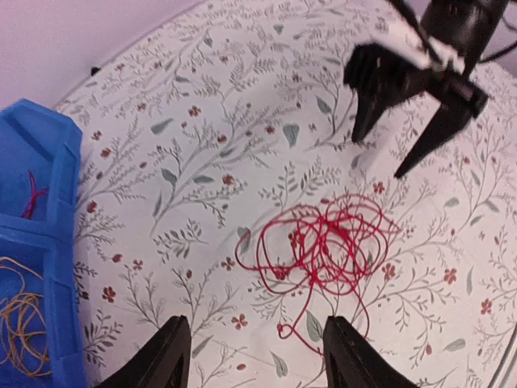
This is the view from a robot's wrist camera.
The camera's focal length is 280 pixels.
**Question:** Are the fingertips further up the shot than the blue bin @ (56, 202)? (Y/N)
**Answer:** N.

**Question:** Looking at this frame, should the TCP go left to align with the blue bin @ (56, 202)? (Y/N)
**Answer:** Y.

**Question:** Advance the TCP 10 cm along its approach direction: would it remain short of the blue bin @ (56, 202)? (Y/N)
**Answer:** Y.

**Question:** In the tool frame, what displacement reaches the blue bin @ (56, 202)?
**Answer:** Left: 20.1 cm; down: 2.1 cm; forward: 13.6 cm.

